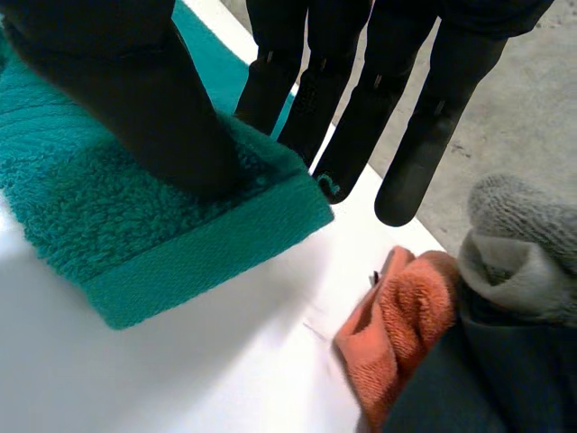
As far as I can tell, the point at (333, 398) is 16.7 cm from the camera.
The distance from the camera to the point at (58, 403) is 9.5 cm.
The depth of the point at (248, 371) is 14.3 cm.
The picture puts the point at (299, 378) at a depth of 16.0 cm.
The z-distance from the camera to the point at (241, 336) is 15.2 cm.
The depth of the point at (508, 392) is 14.3 cm.
